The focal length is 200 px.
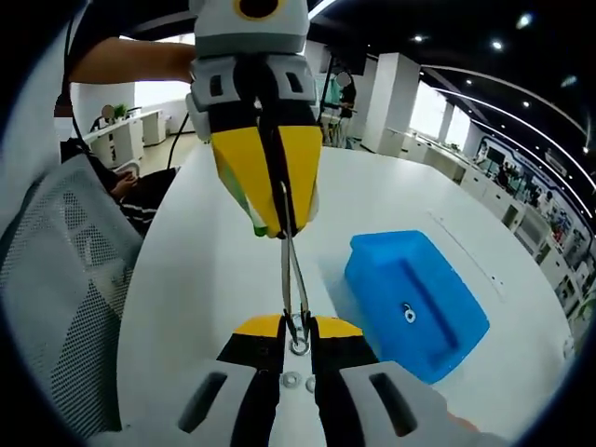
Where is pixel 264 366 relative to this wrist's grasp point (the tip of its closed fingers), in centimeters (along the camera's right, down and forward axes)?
(-1.7, -1.0, -6.5)

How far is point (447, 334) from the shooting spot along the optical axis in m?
0.16

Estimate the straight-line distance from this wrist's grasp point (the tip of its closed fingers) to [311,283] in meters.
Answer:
0.09

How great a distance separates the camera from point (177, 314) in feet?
0.50

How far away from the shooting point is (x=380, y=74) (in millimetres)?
2975

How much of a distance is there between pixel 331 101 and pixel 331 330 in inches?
77.78

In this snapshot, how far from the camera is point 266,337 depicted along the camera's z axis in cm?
7.9

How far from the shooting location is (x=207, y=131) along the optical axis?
0.08m

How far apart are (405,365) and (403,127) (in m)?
4.52

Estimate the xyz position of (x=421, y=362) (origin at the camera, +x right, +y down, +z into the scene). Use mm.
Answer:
(93, 102, 101)

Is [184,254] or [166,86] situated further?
[166,86]

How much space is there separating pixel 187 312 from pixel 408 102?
15.266 feet

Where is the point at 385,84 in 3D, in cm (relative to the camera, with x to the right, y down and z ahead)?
(175.2, -292.9, 295.2)

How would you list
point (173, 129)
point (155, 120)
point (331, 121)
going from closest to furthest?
point (331, 121) < point (155, 120) < point (173, 129)

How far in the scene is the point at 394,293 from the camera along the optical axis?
0.21 m

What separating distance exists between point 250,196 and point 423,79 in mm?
5620

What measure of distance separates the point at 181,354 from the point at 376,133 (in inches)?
169.83

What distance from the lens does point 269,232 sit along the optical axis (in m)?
0.07

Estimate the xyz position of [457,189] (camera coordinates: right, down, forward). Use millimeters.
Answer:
(733, -177, 683)

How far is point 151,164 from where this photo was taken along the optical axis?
2156 millimetres

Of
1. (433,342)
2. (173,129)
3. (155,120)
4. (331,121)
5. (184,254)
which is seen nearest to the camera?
(433,342)

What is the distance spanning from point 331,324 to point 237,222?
22.3 centimetres

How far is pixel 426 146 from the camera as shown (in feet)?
7.83

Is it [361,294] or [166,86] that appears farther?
[166,86]

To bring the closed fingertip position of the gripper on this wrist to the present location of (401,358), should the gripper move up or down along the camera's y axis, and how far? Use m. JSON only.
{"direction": "down", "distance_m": 0.050}

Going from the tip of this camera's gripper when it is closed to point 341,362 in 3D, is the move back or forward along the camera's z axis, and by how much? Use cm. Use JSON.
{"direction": "back", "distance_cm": 6.2}

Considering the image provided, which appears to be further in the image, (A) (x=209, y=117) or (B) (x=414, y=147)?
(B) (x=414, y=147)
